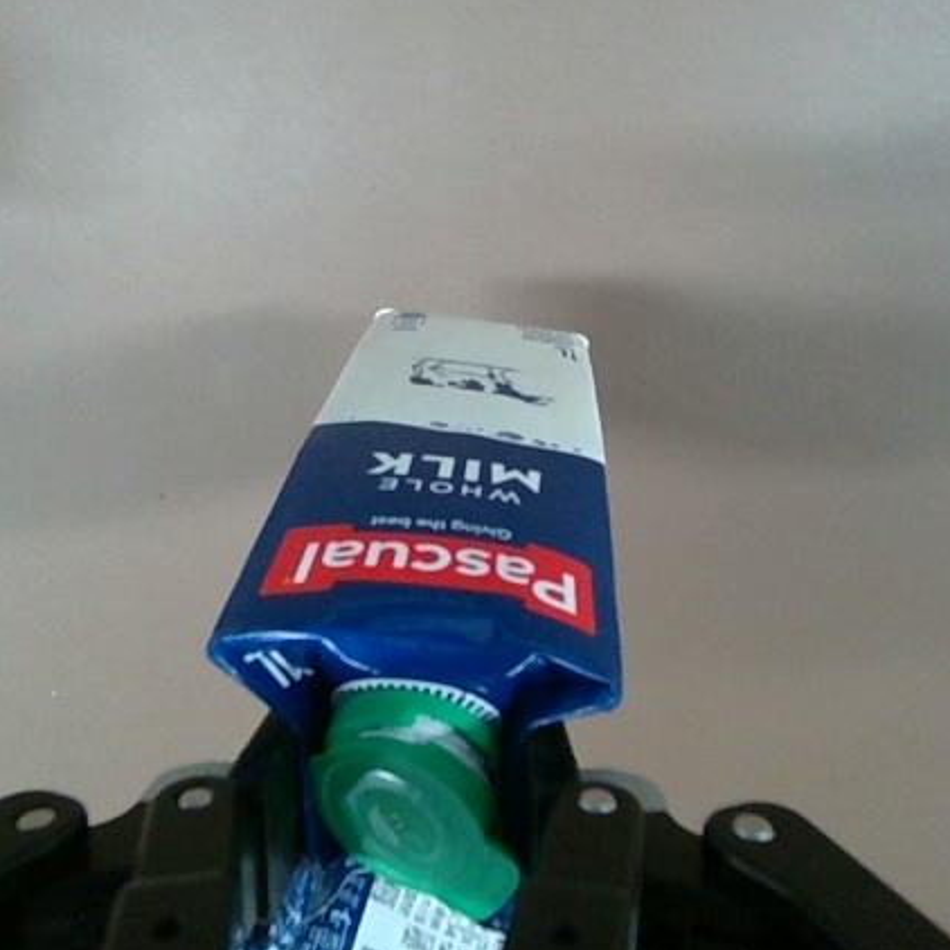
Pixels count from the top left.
How broad is the green cap? Answer: 1.0 inches.
